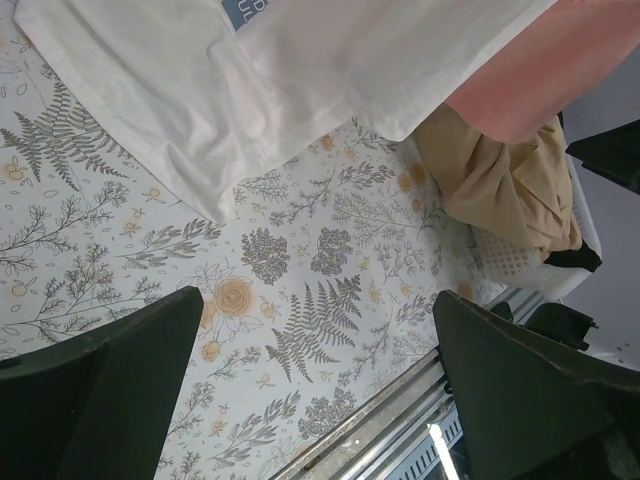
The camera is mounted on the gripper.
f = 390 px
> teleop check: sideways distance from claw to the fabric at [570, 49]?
right: 24.7 cm
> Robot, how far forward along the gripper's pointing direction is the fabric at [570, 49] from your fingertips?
30.6 cm
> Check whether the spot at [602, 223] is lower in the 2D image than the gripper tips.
no
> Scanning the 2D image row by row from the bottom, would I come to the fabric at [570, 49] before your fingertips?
no
